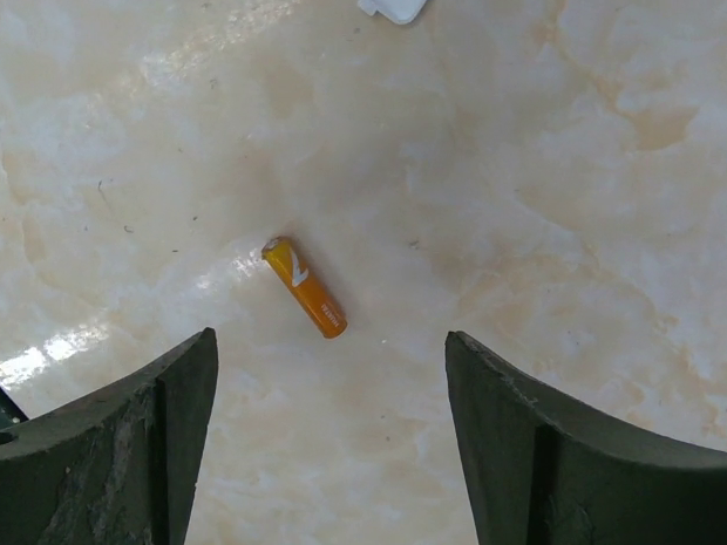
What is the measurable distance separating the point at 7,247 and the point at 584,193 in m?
0.21

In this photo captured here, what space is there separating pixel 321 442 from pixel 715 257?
0.17 meters

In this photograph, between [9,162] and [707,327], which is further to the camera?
[707,327]

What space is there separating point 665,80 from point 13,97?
0.21m

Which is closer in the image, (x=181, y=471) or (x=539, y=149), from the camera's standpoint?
(x=181, y=471)

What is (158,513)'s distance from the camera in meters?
0.10

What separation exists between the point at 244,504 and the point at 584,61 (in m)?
0.23

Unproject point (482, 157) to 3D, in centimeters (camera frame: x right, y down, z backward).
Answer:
(4.1, -3.9, -17.6)

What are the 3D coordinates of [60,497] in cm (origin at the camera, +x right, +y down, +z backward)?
(-3.9, 2.9, -6.3)

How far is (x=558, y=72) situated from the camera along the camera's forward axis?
16.5 centimetres

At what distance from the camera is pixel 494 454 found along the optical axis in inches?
4.10

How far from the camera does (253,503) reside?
0.24 metres

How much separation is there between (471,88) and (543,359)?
0.369ft

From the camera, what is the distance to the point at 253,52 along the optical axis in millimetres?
159

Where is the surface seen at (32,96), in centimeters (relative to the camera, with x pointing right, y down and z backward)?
(-11.0, -5.8, -16.3)

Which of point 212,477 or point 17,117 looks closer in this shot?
point 17,117

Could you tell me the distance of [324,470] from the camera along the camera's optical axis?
23.4 cm

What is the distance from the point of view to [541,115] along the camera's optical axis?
6.70 inches

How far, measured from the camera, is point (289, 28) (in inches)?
6.17

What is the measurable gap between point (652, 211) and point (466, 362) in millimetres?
107

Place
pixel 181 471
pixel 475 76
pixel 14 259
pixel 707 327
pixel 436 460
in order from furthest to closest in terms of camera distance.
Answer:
pixel 436 460, pixel 707 327, pixel 14 259, pixel 475 76, pixel 181 471

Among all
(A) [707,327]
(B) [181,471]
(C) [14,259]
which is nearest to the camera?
(B) [181,471]

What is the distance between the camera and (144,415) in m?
0.09
